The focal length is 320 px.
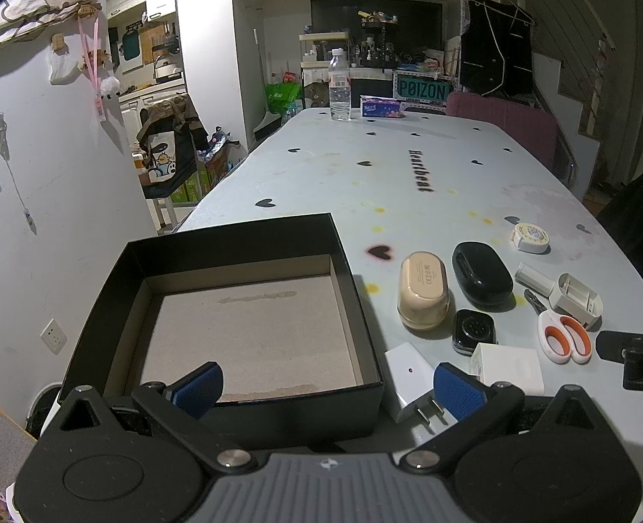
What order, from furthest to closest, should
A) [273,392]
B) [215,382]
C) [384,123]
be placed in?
1. [384,123]
2. [273,392]
3. [215,382]

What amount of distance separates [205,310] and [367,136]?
2.022 ft

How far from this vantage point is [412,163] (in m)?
0.58

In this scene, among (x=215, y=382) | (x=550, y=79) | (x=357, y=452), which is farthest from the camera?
(x=550, y=79)

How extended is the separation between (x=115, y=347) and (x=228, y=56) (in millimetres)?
2134

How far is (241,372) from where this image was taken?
228 mm

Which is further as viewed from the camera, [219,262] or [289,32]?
[289,32]

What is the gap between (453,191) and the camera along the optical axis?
47.9 cm

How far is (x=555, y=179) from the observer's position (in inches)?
22.38

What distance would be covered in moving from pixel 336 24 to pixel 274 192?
2045 mm

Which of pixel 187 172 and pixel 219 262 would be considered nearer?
pixel 219 262

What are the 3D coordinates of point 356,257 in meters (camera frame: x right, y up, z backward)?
(0.037, 0.004, -0.343)

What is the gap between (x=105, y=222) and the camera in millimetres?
1034

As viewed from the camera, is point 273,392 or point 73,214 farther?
point 73,214

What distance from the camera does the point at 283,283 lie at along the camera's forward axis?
30.8 centimetres

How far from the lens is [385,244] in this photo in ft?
1.18

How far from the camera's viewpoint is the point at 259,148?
27.07 inches

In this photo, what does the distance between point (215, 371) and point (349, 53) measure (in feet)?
7.14

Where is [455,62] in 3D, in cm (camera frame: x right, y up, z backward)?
(80.1, 124.0, -156.3)

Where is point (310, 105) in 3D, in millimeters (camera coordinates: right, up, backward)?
(-76, 1053, -1979)

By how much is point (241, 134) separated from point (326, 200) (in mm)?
1913

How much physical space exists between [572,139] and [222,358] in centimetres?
246.9

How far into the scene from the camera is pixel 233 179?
0.54 meters
